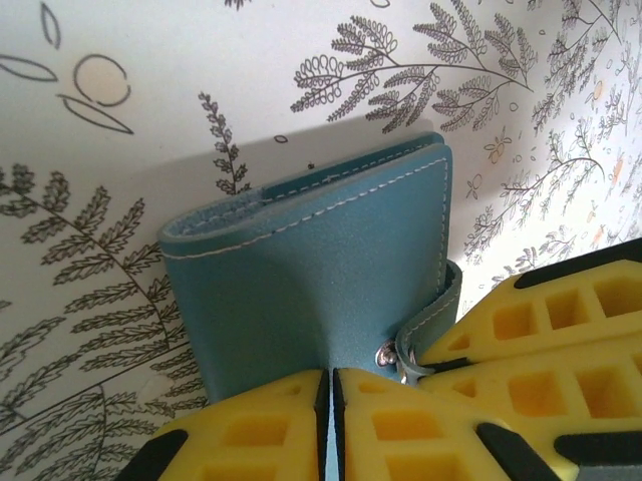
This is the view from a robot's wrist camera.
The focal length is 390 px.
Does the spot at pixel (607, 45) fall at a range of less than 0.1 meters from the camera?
No.
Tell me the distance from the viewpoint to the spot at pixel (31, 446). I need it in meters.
Maybe 0.067 meters.
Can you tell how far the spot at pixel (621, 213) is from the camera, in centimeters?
Close to 30.4 centimeters.
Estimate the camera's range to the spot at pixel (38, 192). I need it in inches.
It's roughly 2.2 inches from the lens.
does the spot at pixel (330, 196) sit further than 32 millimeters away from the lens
Yes.
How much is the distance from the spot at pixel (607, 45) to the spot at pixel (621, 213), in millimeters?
Estimated: 173 millimeters.
